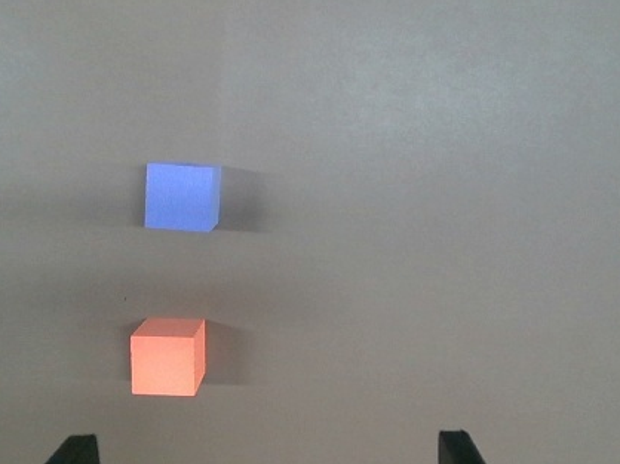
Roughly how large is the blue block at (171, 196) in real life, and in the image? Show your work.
Actual size ≈ 6.8 cm
Edge pixels: (145, 196), (219, 198)
Size in the image = √((219 − 145)² + (198 − 196)²) = 74 px
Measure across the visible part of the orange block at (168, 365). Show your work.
Actual size ≈ 7.6 cm
Edge pixels: (168, 319), (168, 395)
Size in the image = 395 − 319 = 76 px
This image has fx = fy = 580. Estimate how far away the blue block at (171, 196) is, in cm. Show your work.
Depth = focal length × actual size / size in the image = 580 × 6.8 / 74 = 53.3 cm
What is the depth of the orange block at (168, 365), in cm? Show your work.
Depth = focal length × actual size / size in the image = 580 × 7.6 / 76 = 58.0 cm
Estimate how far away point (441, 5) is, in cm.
55.0
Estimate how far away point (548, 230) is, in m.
0.589
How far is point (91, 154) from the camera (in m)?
0.579
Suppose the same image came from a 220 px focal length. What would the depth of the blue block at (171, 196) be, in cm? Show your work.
Depth = focal length × actual size / size in the image = 220 × 6.8 / 74 = 20.2 cm
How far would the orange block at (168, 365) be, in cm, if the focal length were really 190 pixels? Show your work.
Depth = focal length × actual size / size in the image = 190 × 7.6 / 76 = 19.0 cm
